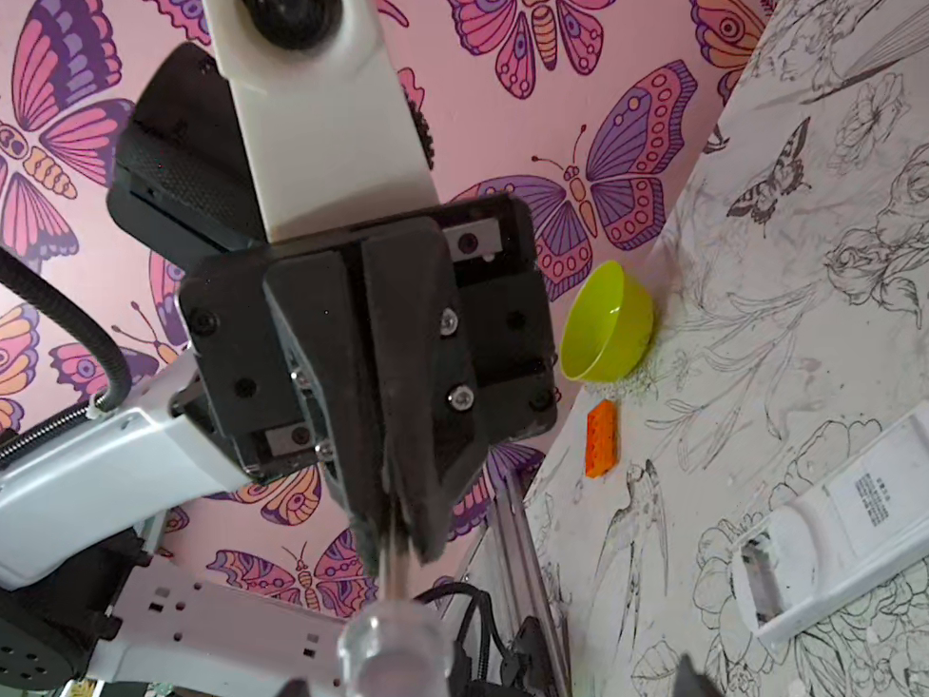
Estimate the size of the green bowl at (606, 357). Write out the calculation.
Actual span: about 9.2 cm
Opposite edges: (586, 380), (630, 278)
Apparent span = sqrt((630 - 586)^2 + (380 - 278)^2) = 111 px
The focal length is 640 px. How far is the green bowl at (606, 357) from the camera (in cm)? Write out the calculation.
Depth = focal length * actual span / apparent span = 640 * 9.2 / 111 = 53.0 cm
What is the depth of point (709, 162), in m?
0.598
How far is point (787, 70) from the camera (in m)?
0.527
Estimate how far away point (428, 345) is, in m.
0.140
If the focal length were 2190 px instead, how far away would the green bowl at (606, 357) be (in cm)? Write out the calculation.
Depth = focal length * actual span / apparent span = 2190 * 9.2 / 111 = 181.5 cm
